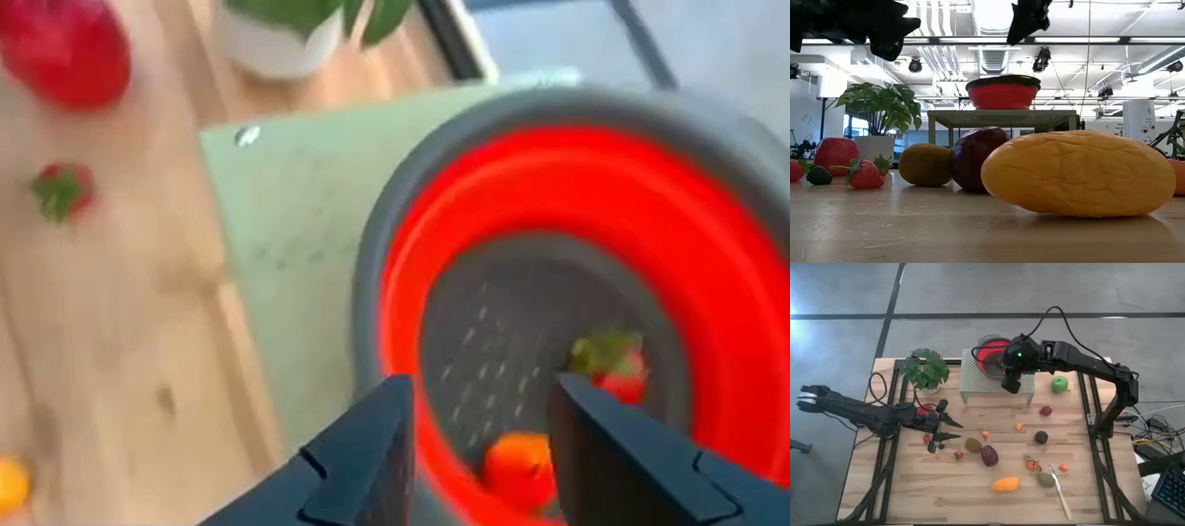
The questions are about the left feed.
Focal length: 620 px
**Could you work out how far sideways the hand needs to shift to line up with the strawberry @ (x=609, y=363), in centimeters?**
6.5 cm right, roughly.

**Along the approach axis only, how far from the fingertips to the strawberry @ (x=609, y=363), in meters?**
It's 0.147 m.

